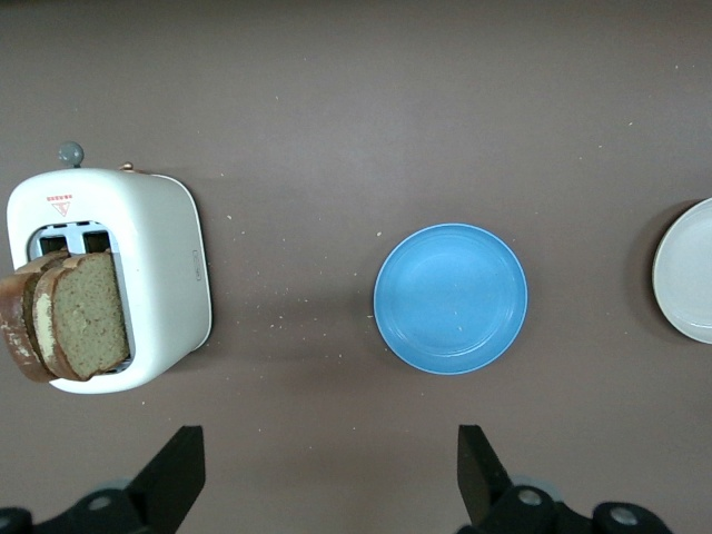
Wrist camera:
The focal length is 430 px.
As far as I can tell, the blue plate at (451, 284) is 57.1 cm from the camera.
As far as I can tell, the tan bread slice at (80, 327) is 37.1 cm from the camera.
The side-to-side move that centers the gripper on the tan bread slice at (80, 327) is 23.2 cm to the left.
